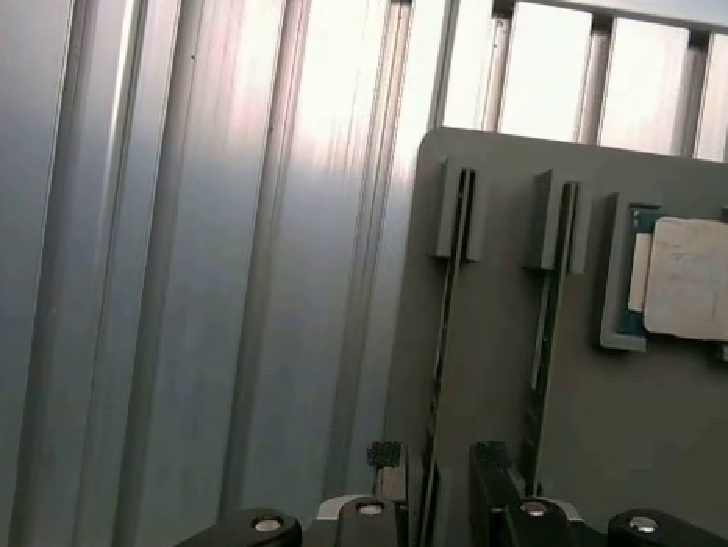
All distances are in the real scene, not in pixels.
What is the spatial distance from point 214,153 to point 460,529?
17.1 cm

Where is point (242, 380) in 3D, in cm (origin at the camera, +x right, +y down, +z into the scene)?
(-4.6, 4.1, 23.9)

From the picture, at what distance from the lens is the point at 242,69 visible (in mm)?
239

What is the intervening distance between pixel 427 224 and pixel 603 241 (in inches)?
2.63

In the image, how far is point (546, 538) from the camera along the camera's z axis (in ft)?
0.311

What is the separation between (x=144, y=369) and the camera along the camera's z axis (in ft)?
0.789

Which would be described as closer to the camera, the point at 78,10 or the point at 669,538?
the point at 669,538

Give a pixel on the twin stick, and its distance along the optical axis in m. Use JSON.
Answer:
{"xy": [544, 313], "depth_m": 0.224}

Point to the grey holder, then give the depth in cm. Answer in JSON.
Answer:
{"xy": [653, 422], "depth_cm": 23.0}

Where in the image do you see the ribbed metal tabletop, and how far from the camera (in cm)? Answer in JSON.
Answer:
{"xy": [139, 282], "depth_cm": 24.0}

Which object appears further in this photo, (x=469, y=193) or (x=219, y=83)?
(x=219, y=83)

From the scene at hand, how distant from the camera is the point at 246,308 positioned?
0.239m

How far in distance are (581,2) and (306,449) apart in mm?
205

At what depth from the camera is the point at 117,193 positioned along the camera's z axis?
0.241 m

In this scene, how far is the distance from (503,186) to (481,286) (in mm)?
39

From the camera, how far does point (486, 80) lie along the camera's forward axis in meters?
0.237

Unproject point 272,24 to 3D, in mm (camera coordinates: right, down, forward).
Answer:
(-35, -96, 239)

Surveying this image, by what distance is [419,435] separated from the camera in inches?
9.18

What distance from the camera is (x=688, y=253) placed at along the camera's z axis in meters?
0.215

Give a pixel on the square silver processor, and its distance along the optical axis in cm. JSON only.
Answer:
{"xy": [700, 278], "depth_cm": 21.6}

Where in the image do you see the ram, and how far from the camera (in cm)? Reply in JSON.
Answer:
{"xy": [444, 313], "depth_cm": 22.9}

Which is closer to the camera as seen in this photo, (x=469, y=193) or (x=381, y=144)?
(x=469, y=193)
